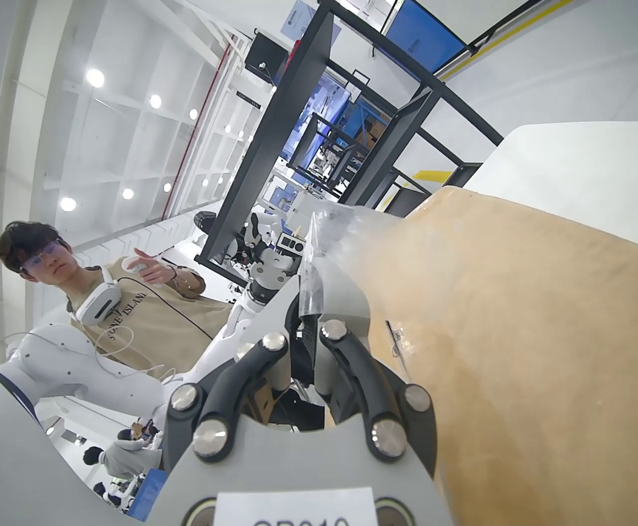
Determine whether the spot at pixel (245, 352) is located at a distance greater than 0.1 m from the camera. No.
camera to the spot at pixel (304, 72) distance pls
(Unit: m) I'd say 0.635 m.
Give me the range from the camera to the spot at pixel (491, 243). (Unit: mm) The camera is 159 mm from the spot at pixel (491, 243).
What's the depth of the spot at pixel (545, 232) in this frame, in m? I'd estimate 0.129 m.
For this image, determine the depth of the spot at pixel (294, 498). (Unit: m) 0.055 m.
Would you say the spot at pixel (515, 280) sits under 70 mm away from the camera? No.
